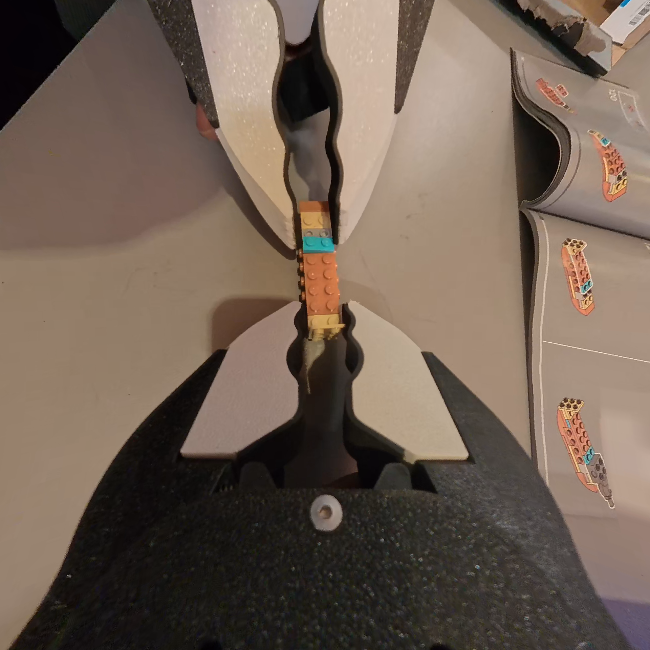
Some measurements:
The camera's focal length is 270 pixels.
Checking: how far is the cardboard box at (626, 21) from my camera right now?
Somewhere near 24.2 centimeters.
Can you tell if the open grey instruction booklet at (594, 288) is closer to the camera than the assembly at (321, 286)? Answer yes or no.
no
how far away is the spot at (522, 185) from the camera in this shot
Maybe 20.1 centimeters.
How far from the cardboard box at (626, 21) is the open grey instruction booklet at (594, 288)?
About 26.9 centimeters, straight-line.
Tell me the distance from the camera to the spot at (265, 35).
Close to 9.1 centimeters.
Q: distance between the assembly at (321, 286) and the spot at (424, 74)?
20.4 centimeters
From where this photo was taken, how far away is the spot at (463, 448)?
Estimated at 6.5 centimeters.
